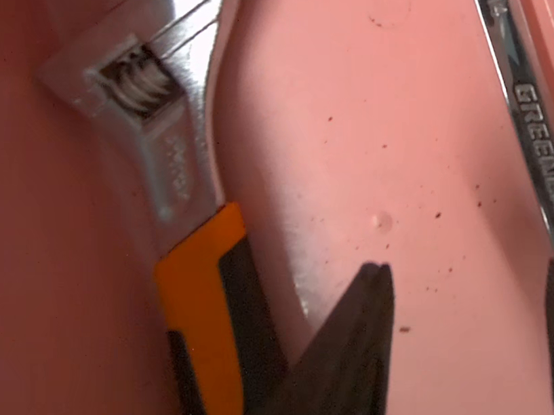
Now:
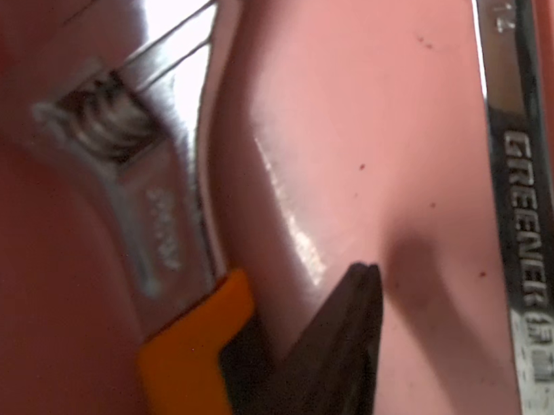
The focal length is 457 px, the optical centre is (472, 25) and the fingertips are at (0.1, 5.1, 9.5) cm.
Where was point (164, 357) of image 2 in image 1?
[176, 267]
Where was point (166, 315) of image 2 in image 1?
[177, 235]
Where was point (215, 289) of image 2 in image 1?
[215, 214]
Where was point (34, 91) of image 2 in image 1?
[85, 60]
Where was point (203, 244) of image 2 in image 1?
[207, 179]
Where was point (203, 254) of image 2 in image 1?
[207, 187]
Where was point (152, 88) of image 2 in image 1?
[174, 56]
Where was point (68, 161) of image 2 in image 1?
[107, 114]
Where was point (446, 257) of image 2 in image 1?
[395, 187]
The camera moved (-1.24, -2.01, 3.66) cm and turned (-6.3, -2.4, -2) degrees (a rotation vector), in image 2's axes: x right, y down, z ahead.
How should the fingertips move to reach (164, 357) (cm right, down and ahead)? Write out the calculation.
In image 1: (176, 267)
Lens distortion: small
Corrected for the turn = (176, 267) rotated by (6.3, 2.4, 2) degrees = (209, 192)
Shift in y = 192 − 357 = -165 px
Pixels from centre = 192 − 25 = 167 px
Depth = (focal length × move down − pixels from centre × move ahead) ÷ shift = (457 × (-2.01) − 167 × 3.66) ÷ (-165) = (-918.57 − 611.22) ÷ (-165) = -1529.79 ÷ (-165) = 9.3 cm
Right of the camera ≈ -6.3 cm
Down from the camera ≈ 6.3 cm
From the fingertips = (right, down, depth) − fingertips = (-6.3, 6.3, 9.3) − (0.1, 5.1, 9.5) = (-6.4, 1.2, -0.2) cm
Between the fingers? no
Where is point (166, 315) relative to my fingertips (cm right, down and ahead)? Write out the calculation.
In image 1: (177, 235)
Lens distortion: small
Corrected for the turn = (177, 235) rotated by (6.3, 2.4, 2) degrees = (209, 163)
Shift in y = 163 − 315 = -152 px
Pixels from centre = 163 − 25 = 138 px
Depth = (focal length × move down − pixels from centre × move ahead) ÷ shift = (457 × (-2.01) − 138 × 3.66) ÷ (-152) = (-918.57 − 505.08) ÷ (-152) = -1423.65 ÷ (-152) = 9.4 cm
Right of the camera ≈ -6.3 cm
Down from the camera ≈ 5.6 cm
From the fingertips = (right, down, depth) − fingertips = (-6.3, 5.6, 9.4) − (0.1, 5.1, 9.5) = (-6.4, 0.5, -0.1) cm
Between the fingers? no
